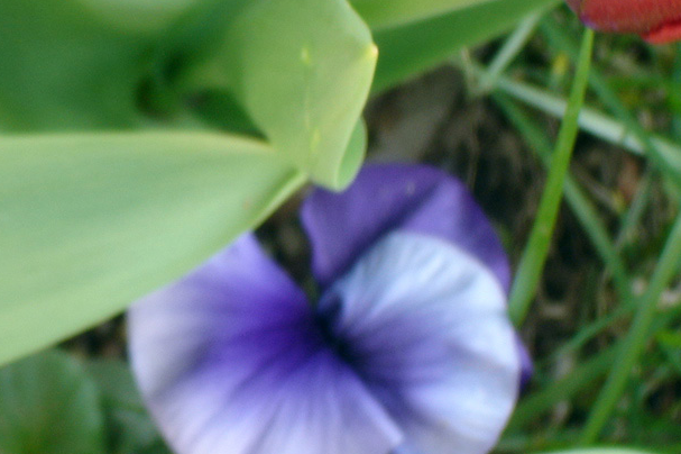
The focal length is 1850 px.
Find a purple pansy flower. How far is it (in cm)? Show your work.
Position in the image: (340, 352)
Opposite edges: (156, 420), (506, 280)
Size in pixels = √((506 − 156)² + (420 − 280)²) = 377 px
Real size ≈ 5.3 cm
Depth = focal length × real size ÷ size in pixels = 1850 × 5.3 ÷ 377 = 26.0 cm
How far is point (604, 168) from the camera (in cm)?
32.3
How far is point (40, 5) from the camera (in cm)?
24.0
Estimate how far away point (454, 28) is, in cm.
24.7
